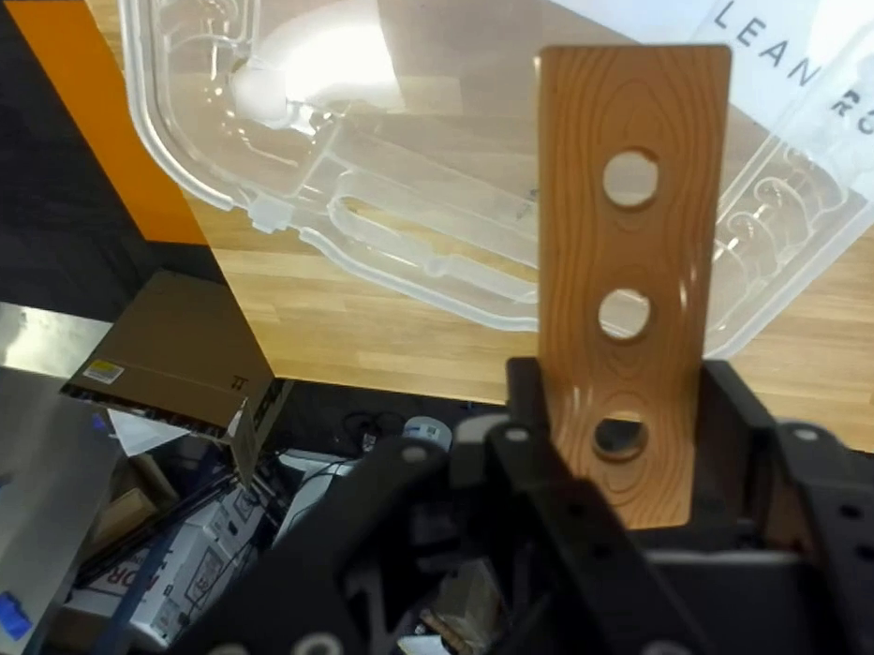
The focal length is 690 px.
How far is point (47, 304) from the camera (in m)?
2.202
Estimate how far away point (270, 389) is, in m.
1.861
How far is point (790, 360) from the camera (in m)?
0.528
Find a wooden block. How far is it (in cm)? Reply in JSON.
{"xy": [632, 98], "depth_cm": 14.1}
